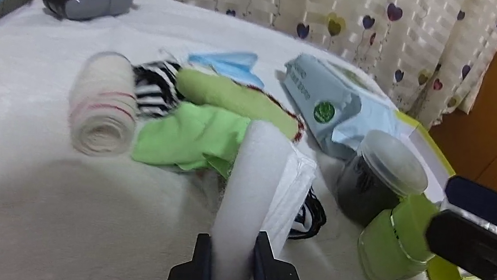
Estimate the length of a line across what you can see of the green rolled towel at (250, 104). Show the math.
True size ≈ 11.4 cm
Edge pixels: (175, 76), (303, 125)
Apparent size = sqrt((303 - 175)^2 + (125 - 76)^2) = 137 px
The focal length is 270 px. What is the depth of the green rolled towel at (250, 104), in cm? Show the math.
Distance from the camera = focal length * true size / apparent size = 270 * 11.4 / 137 = 22.5 cm
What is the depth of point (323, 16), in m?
0.679
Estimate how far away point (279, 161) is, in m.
0.131
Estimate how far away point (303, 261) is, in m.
0.167
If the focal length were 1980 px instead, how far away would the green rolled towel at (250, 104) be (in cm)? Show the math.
Distance from the camera = focal length * true size / apparent size = 1980 * 11.4 / 137 = 164.8 cm
